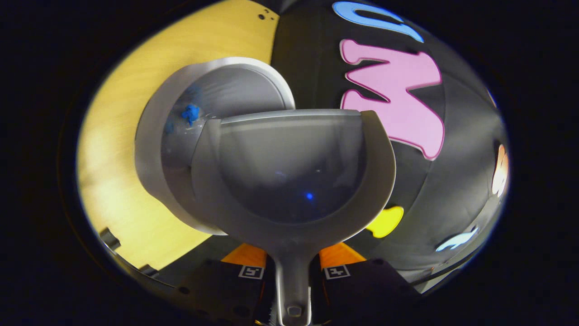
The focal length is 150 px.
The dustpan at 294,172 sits 159 mm from the camera.
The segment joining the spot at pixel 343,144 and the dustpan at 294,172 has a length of 67 mm.
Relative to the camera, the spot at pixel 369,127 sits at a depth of 148 mm.
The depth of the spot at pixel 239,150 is 159 mm.
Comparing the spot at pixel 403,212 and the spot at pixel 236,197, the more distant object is the spot at pixel 403,212.
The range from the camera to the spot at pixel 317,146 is 157 mm.
